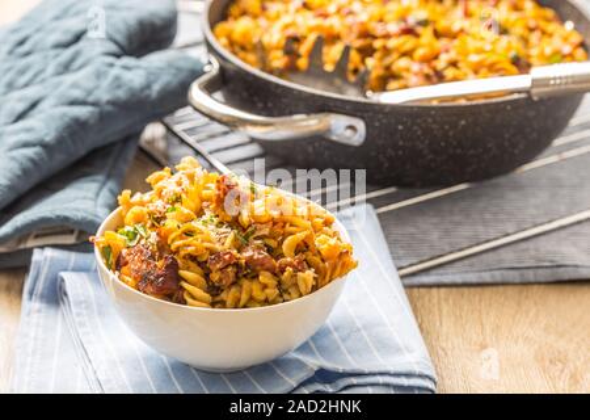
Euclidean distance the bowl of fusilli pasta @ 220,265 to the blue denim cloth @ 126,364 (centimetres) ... 9.8
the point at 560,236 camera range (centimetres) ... 98.6
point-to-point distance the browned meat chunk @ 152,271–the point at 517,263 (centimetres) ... 27.7
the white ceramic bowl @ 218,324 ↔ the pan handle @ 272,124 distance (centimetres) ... 19.8
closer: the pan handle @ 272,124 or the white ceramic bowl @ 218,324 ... white ceramic bowl
